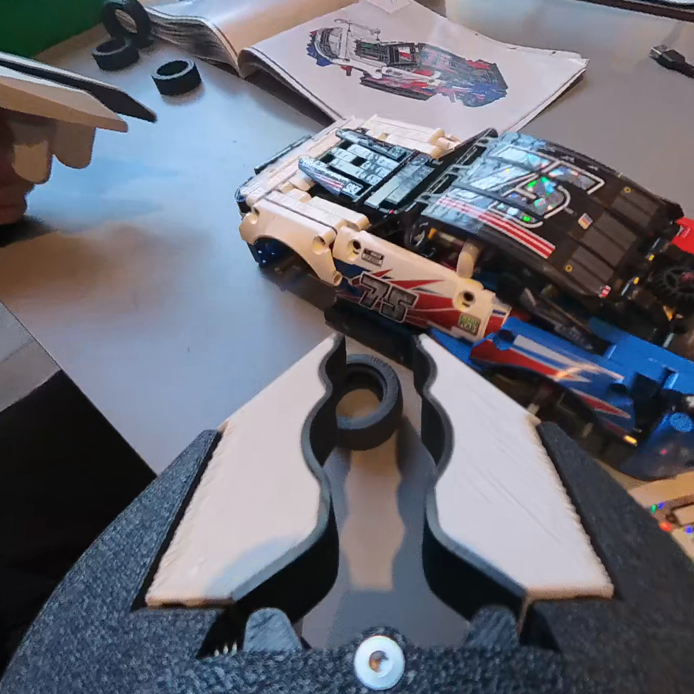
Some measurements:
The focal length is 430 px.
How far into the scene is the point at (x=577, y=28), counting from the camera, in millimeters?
427 mm
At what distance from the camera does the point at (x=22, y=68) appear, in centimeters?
31.1 cm
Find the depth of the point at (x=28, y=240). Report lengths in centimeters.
35.2 cm
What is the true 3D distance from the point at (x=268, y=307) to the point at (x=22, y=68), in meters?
0.219 m
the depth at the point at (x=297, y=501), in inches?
3.0 in
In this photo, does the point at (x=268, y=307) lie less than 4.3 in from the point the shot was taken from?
Nope
